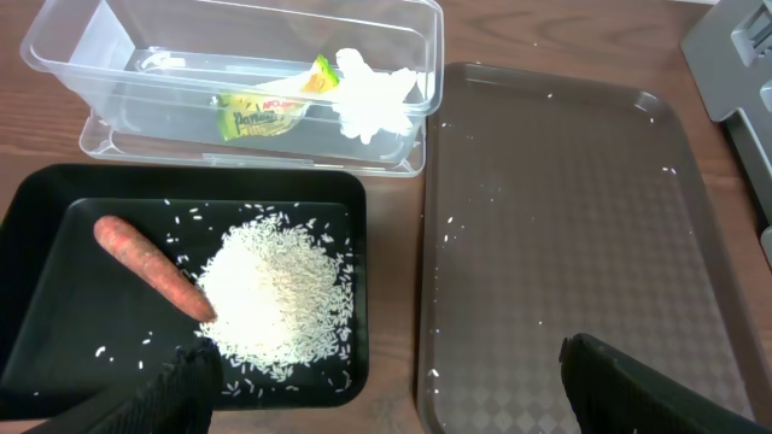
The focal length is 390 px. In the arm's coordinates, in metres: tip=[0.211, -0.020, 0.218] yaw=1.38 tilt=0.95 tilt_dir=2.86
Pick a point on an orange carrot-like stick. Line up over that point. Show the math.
Orange carrot-like stick: at (122, 240)
Spot straight below the gripper: (348, 403)
Error right in the image ~ -0.185 m
Error up in the image ~ 0.112 m
Image right, in the arm's axes = (cos(yaw), sin(yaw)) = (cos(1.38), sin(1.38)) = (0.190, 0.982)
Image up, in the arm's axes = (-sin(yaw), cos(yaw)) = (-0.982, 0.190)
Move = error right * image right + error up * image up = -0.185 * (0.190, 0.982) + 0.112 * (-0.982, 0.190) = (-0.145, -0.160) m
New position = tip + move = (0.211, -0.020) + (-0.145, -0.160) = (0.066, -0.180) m
Length of the move = sqrt((-0.145)**2 + (-0.160)**2) = 0.216 m
Lined up before the move (within 0.02 m)? 0.216 >= 0.02, so no
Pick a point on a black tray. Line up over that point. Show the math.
Black tray: at (79, 306)
Spot straight below the gripper: (348, 403)
Error right in the image ~ -0.214 m
Error up in the image ~ 0.066 m
Image right, in the arm's axes = (cos(yaw), sin(yaw)) = (cos(1.38), sin(1.38)) = (0.190, 0.982)
Image up, in the arm's axes = (-sin(yaw), cos(yaw)) = (-0.982, 0.190)
Move = error right * image right + error up * image up = -0.214 * (0.190, 0.982) + 0.066 * (-0.982, 0.190) = (-0.105, -0.198) m
New position = tip + move = (0.211, -0.020) + (-0.105, -0.198) = (0.106, -0.218) m
Length of the move = sqrt((-0.105)**2 + (-0.198)**2) = 0.224 m
Lined up before the move (within 0.02 m)? 0.224 >= 0.02, so no
